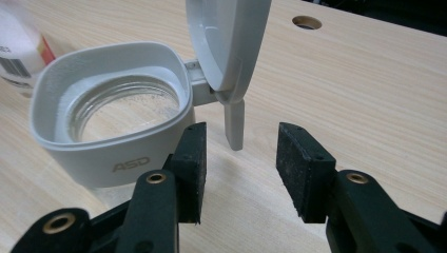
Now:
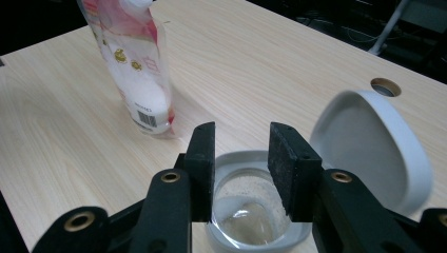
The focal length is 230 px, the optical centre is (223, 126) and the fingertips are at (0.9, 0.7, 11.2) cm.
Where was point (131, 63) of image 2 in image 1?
out of view
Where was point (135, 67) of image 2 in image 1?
out of view
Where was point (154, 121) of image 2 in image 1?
[23, 68]
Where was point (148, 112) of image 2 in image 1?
[5, 53]
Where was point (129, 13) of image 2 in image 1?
out of view
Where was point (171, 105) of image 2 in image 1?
[41, 43]
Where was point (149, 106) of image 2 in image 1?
[4, 44]
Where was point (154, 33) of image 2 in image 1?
out of view
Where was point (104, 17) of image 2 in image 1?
out of view
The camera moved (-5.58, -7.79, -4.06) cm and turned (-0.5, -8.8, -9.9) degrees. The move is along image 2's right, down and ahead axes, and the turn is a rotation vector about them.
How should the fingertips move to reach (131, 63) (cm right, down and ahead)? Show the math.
In image 1: out of view, so can't triangulate
Estimated depth: about 22.9 cm
Right of the camera = (x - centre x) * depth / focal length = (131 - 223) * 22.9 / 230 = -9.2 cm
Down from the camera = (y - centre y) * depth / focal length = (63 - 126) * 22.9 / 230 = -6.3 cm
Offset = (right, down, depth) - fingertips = (-9.2, -6.3, 22.9) - (0.9, 0.7, 11.2) = (-10.1, -7.0, 11.7) cm
Is that point where the fingertips would close? no
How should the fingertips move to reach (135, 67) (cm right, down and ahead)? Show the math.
In image 1: out of view, so can't triangulate
Estimated depth: about 23.2 cm
Right of the camera = (x - centre x) * depth / focal length = (135 - 223) * 23.2 / 230 = -8.9 cm
Down from the camera = (y - centre y) * depth / focal length = (67 - 126) * 23.2 / 230 = -6.0 cm
Offset = (right, down, depth) - fingertips = (-8.9, -6.0, 23.2) - (0.9, 0.7, 11.2) = (-9.8, -6.7, 12.0) cm
Is that point where the fingertips would close? no
